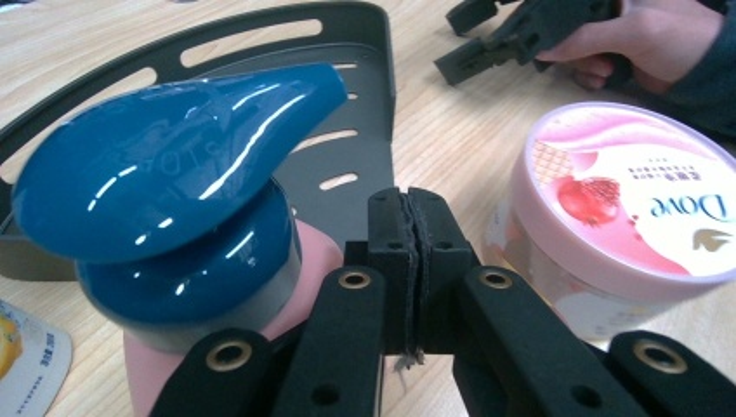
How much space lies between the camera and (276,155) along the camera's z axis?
0.07m

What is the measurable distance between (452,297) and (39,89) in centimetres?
35.6

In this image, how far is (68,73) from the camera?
29.8cm

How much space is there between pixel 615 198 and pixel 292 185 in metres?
0.17

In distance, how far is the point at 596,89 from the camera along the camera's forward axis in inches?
12.03

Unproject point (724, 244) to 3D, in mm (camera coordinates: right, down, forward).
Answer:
(131, 13, 137)

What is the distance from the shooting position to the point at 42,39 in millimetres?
325

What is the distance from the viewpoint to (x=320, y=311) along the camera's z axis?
6.5 centimetres

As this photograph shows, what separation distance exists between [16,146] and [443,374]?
260 millimetres

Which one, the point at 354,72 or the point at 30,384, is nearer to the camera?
the point at 30,384

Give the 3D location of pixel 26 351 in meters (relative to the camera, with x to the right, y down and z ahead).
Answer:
(-0.137, 0.057, 0.150)

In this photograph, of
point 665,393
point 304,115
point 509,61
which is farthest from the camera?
point 509,61

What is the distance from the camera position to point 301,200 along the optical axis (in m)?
0.23

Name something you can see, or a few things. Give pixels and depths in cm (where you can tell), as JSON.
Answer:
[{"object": "pink-lidded Dove tub", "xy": [627, 216], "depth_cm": 14.6}, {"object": "glossy blue pump cap", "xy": [164, 165]}, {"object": "pink bottle", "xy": [315, 261]}]

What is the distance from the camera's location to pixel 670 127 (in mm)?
177

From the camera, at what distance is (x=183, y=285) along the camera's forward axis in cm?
8.2

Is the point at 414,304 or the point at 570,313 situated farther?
the point at 570,313

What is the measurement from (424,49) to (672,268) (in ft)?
0.88
